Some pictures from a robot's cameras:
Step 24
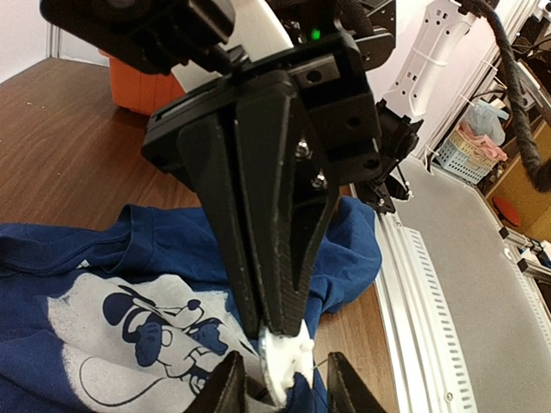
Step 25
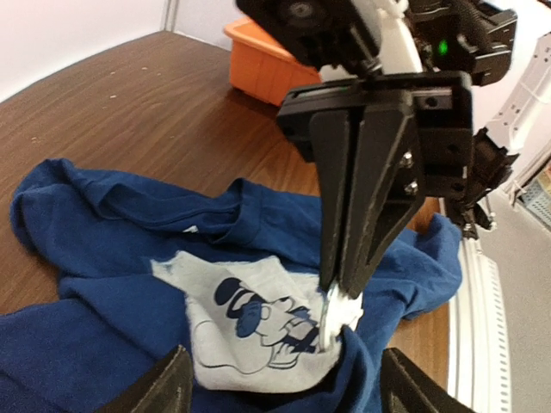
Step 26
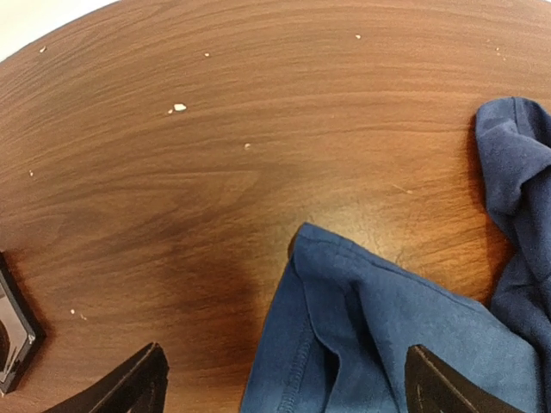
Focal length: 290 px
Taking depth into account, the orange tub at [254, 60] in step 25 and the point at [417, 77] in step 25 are 34.4 cm apart.
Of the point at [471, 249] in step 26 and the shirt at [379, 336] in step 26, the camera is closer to the shirt at [379, 336] in step 26.
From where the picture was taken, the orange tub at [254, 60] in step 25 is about 39.1 cm away.
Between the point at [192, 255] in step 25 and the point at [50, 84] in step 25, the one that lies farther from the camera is the point at [50, 84] in step 25.
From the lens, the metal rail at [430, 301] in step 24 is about 35.4 cm away.
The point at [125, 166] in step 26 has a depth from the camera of 15.7 cm.
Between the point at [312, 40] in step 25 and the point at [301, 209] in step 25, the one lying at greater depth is the point at [301, 209] in step 25.
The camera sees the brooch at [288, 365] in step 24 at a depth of 8.4 cm.
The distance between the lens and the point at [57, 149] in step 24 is 29.5 cm.
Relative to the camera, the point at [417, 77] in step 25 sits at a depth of 11.0 cm.
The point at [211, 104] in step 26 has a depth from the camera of 16.7 cm.
